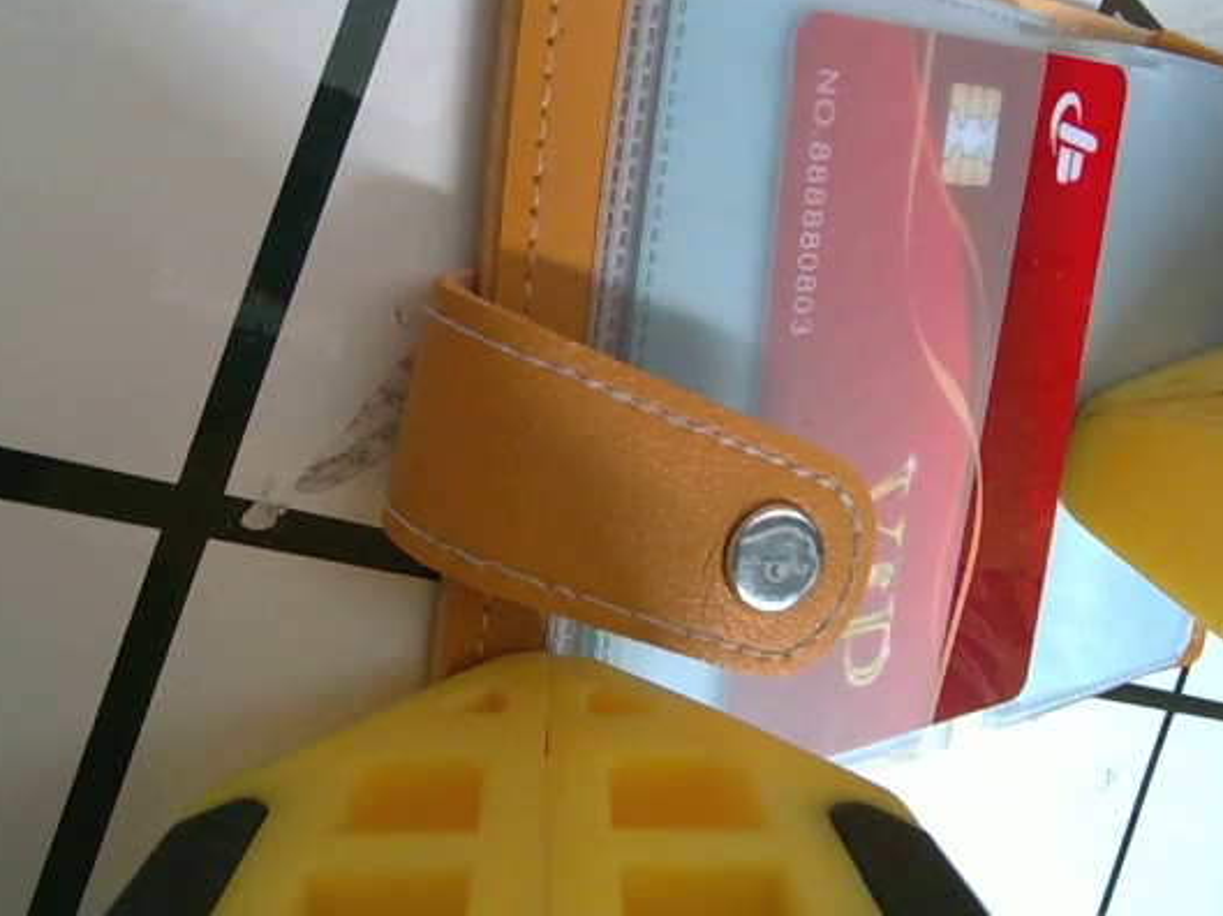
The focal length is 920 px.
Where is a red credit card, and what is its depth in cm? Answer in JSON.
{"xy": [912, 123], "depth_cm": 9.7}
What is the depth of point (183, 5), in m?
0.069
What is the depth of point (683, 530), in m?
0.077
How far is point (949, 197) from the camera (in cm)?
10.2
